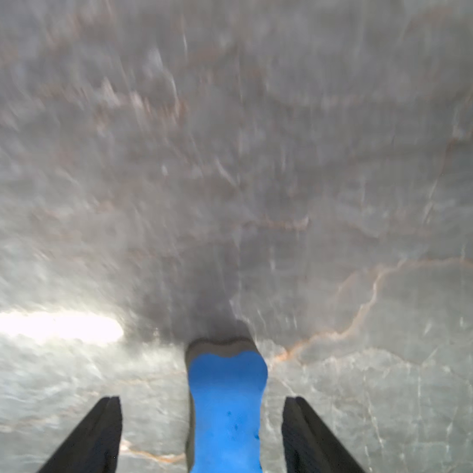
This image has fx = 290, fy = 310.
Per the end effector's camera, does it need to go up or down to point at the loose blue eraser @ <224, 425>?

Down

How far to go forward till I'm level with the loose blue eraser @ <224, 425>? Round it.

~0.03 m

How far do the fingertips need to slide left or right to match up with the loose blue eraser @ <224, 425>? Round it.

Right 0.01 m

